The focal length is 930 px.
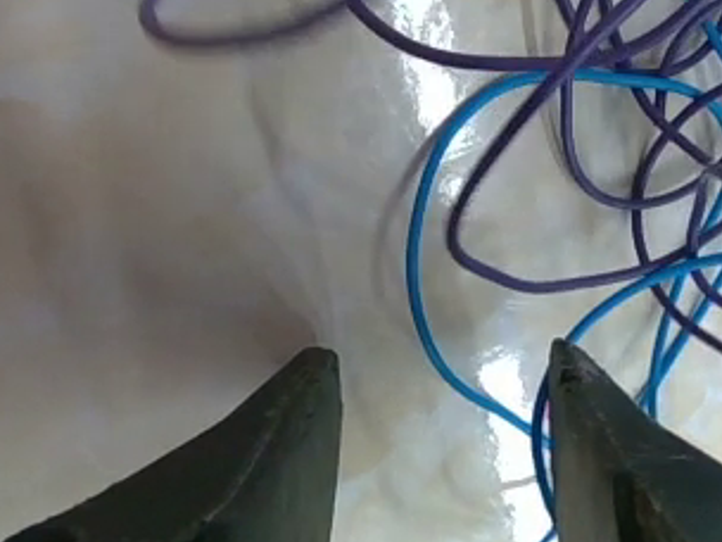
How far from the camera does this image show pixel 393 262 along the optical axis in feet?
0.495

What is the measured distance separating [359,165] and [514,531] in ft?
0.284

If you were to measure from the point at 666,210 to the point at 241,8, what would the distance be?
87 mm

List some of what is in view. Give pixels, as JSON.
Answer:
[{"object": "blue strand", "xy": [483, 395]}]

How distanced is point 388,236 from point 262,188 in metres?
0.023

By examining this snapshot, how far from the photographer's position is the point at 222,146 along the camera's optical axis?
13.3 cm

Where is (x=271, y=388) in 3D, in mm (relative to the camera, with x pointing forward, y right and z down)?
(124, -12, 15)

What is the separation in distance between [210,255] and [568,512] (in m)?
0.063

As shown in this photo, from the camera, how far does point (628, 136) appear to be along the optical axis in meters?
0.158

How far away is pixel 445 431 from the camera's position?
0.169 meters

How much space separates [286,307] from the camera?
14.7 centimetres

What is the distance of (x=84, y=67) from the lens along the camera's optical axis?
0.123 meters

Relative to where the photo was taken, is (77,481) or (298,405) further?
(77,481)

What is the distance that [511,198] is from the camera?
0.154 m

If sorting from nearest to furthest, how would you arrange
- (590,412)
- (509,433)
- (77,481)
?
(590,412), (77,481), (509,433)

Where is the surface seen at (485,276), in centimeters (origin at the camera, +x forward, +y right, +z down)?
(15.9, 2.2, 0.1)

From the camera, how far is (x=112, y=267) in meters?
0.135
